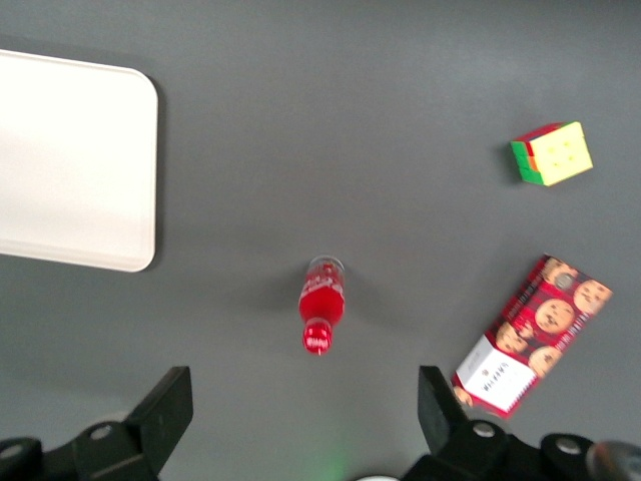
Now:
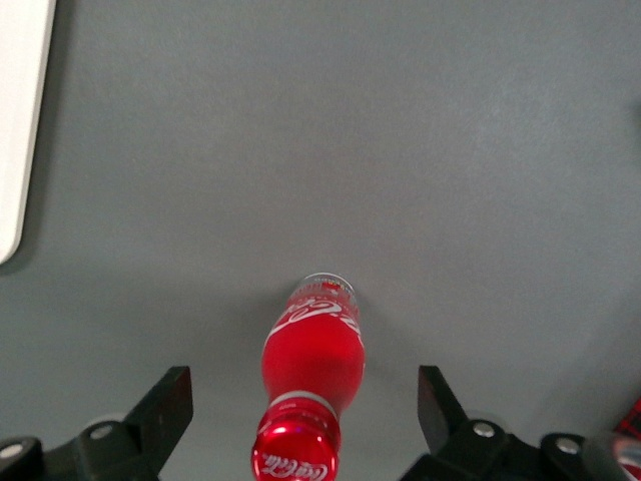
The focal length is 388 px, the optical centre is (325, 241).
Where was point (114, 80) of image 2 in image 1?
[194, 160]
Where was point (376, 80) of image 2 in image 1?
[343, 147]
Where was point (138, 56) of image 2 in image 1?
[206, 145]
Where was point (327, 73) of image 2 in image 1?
[314, 145]
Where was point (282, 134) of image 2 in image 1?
[293, 182]
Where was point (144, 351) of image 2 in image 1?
[229, 306]
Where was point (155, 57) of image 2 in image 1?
[215, 145]
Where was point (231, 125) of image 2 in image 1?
[263, 179]
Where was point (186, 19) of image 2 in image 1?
[231, 121]
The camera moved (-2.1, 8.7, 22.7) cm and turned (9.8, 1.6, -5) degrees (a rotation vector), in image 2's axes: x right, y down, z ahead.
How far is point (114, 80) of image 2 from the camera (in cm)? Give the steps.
In image 1: (194, 160)
Lens distortion: small
With the camera's turn undone = (194, 160) rotated by (-9.8, -1.6, 5) degrees = (190, 216)
Disparity in y = 216 - 80 = 136 px
Pixels from centre = 216 - 241 = -25 px
Depth = (focal length · move down - pixels from centre · move ahead) / disparity = (388 · 8.7 - (-25) · 22.7) / 136 = (3375.6 - (-567.5)) / 136 = 3943.1 / 136 = 29.0 cm
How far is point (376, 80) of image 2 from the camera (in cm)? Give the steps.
In image 1: (343, 147)
Lens distortion: small
With the camera's turn undone = (343, 147) rotated by (-9.8, -1.6, 5) degrees = (337, 216)
Disparity in y = 216 - 80 = 136 px
Pixels from centre = 216 - 241 = -25 px
Depth = (focal length · move down - pixels from centre · move ahead) / disparity = (388 · 8.7 - (-25) · 22.7) / 136 = (3375.6 - (-567.5)) / 136 = 3943.1 / 136 = 29.0 cm
